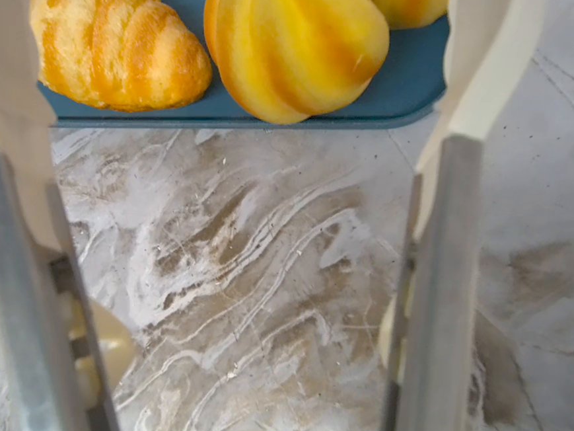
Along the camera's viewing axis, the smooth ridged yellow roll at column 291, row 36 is 16.7 centimetres out.
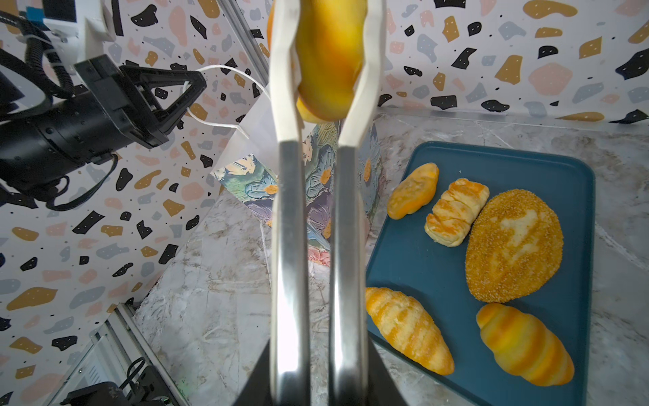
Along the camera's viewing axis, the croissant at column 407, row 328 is 30.1 centimetres out.
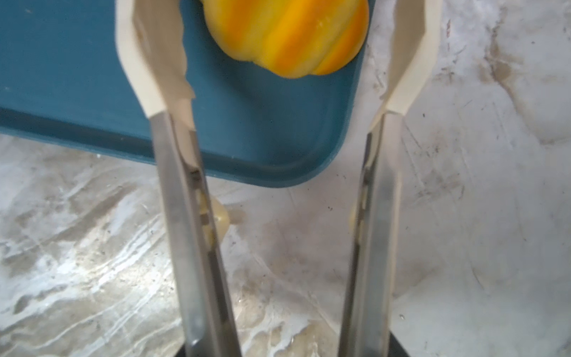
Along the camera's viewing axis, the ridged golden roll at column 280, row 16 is 8.8 centimetres out.
